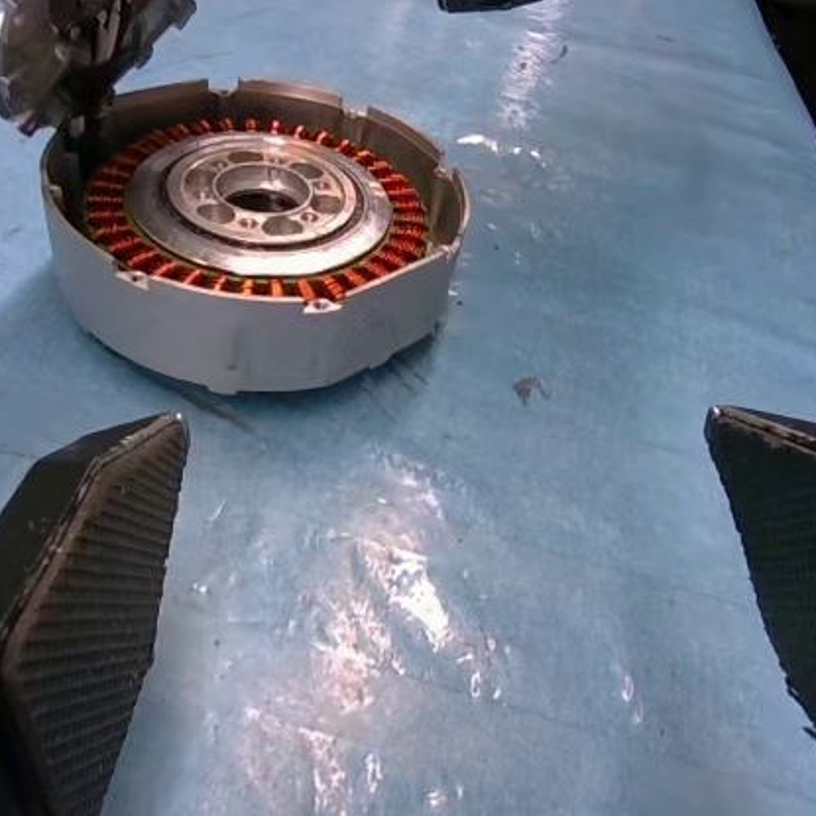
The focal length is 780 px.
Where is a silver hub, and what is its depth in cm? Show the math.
Position in the image: (238, 203)
Edge pixels: (126, 205), (390, 205)
Size in pixels = 390 - 126 = 264 px
Real size: about 5.8 cm
Depth = focal length * real size / size in pixels = 780 * 5.8 / 264 = 17.1 cm
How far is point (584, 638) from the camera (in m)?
0.134
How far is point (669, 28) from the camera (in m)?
0.400
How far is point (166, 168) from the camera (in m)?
0.177
